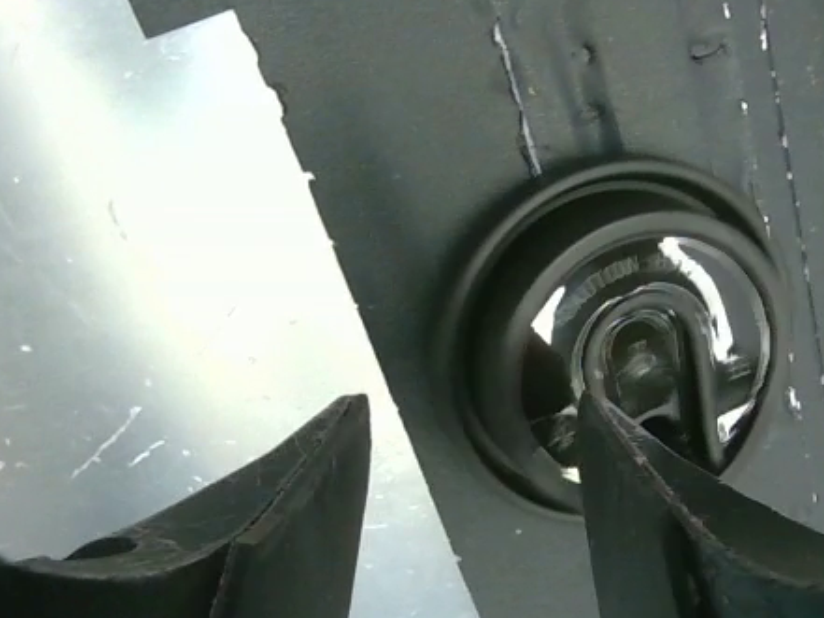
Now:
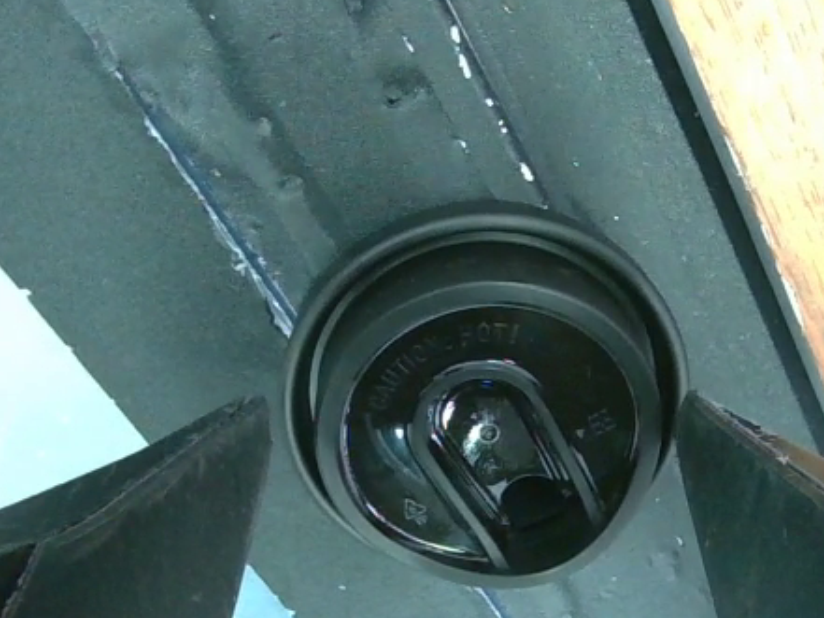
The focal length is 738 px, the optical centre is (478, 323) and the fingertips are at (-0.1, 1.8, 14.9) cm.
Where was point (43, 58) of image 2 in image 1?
out of view
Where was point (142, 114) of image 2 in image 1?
[494, 19]
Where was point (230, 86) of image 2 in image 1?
[569, 12]
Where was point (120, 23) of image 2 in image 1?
out of view
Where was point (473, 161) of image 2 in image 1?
[746, 122]
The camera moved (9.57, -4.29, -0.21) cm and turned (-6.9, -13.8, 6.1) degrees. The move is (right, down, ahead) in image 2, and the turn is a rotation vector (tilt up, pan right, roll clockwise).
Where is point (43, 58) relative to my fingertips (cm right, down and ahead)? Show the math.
Match in image 1: out of view, so can't triangulate
Estimated depth ~ 13.8 cm
Right of the camera ~ -8.3 cm
Down from the camera ~ -5.0 cm
From the fingertips = (right, down, depth) - fingertips = (-8.3, -5.0, 13.8) - (-0.1, 1.8, 14.9) = (-8.2, -6.8, -1.1) cm
Between the fingers? no
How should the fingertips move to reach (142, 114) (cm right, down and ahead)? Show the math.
Match in image 1: (494, 19)
Lens distortion: small
With the camera's turn undone = (494, 19) rotated by (6.9, 13.8, -6.1) degrees = (642, -113)
Shift in x = 642 - 142 = 500 px
Pixels from centre = 642 - 478 = 164 px
Depth = (focal length * move right - pixels from centre * move ahead) / shift = (738 * 9.57 - 164 * (-0.21)) / 500 = (7062.66 - (-34.44)) / 500 = 7097.1 / 500 = 14.2 cm
Right of the camera = (x - centre x) * depth / focal length = (142 - 478) * 14.2 / 738 = -6.5 cm
Down from the camera = (y - centre y) * depth / focal length = (114 - 323) * 14.2 / 738 = -4.0 cm
From the fingertips = (right, down, depth) - fingertips = (-6.5, -4.0, 14.2) - (-0.1, 1.8, 14.9) = (-6.4, -5.8, -0.7) cm
Between the fingers? no
